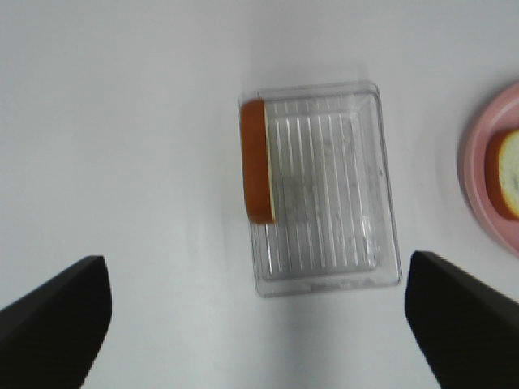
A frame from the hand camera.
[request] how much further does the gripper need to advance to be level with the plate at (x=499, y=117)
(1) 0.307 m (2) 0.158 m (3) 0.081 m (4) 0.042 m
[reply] (1)
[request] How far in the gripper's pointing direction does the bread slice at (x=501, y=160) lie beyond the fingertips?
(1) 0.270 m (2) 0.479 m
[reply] (1)
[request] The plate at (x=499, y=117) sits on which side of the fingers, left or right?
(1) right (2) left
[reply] (1)
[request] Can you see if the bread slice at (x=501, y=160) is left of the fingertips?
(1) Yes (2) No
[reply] (2)
